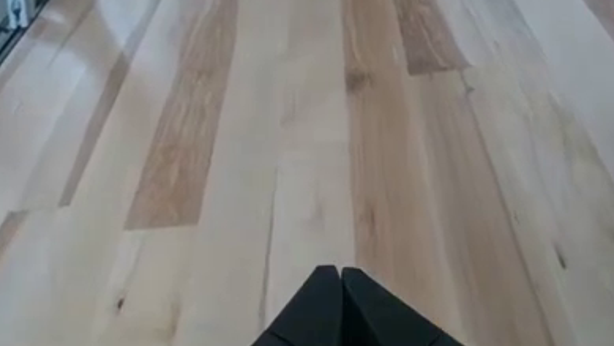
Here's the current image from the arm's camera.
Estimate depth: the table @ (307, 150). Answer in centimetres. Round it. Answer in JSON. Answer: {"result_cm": 32}
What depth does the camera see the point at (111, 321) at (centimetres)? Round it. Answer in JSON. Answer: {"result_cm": 25}
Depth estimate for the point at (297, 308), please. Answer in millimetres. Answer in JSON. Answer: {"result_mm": 81}
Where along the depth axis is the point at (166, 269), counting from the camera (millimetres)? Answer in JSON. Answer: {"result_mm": 267}
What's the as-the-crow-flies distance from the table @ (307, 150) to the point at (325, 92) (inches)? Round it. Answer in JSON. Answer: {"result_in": 2}
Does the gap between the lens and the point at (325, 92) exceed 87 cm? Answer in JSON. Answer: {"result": false}
